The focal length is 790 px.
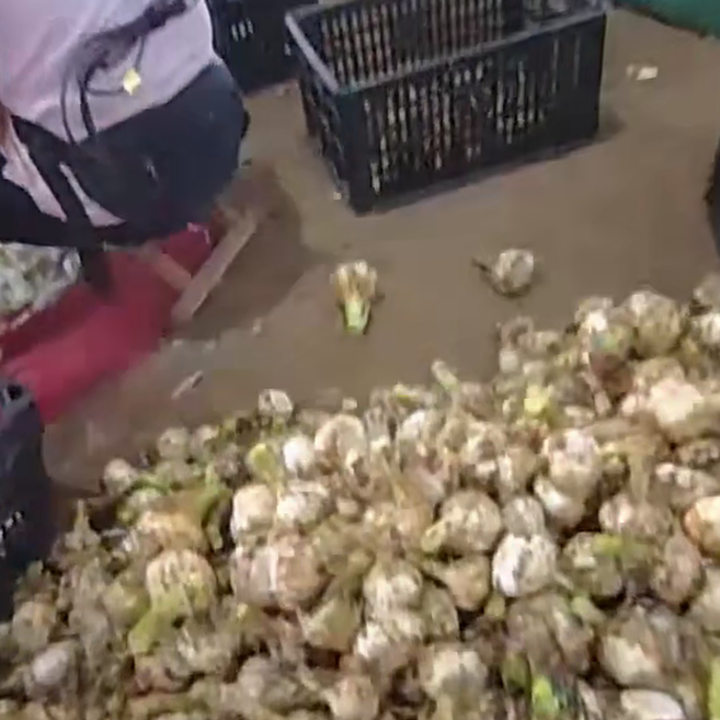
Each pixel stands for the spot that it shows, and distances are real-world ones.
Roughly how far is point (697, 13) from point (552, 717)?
4.429 ft

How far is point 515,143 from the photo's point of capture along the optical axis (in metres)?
1.258

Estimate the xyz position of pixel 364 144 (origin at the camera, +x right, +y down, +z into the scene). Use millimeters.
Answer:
(4, -325, 1193)

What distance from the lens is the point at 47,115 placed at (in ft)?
2.817

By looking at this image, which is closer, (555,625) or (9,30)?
(555,625)

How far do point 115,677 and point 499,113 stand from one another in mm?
957

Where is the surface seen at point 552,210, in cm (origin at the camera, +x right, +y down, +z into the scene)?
(30.8, -24.1, 130.0)

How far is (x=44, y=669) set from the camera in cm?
70.4

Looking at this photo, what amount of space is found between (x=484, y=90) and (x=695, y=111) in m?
0.459

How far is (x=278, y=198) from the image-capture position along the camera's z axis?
1.265 m

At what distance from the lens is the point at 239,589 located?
658mm

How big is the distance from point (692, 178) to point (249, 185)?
0.793m

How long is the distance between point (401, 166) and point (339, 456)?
645 mm

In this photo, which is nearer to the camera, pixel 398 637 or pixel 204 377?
pixel 398 637

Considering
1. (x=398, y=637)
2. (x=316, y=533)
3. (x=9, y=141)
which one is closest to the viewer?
(x=398, y=637)

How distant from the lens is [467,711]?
61.1cm

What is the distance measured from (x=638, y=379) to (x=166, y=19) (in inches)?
24.87

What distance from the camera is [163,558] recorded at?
2.190 ft

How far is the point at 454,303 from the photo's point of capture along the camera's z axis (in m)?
1.161

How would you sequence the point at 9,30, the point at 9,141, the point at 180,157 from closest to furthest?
the point at 9,30
the point at 9,141
the point at 180,157

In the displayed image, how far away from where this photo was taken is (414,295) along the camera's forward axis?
3.792 feet

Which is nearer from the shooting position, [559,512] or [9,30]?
[559,512]

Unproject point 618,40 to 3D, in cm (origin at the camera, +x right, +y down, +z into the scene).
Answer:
(45.6, -56.9, 143.8)
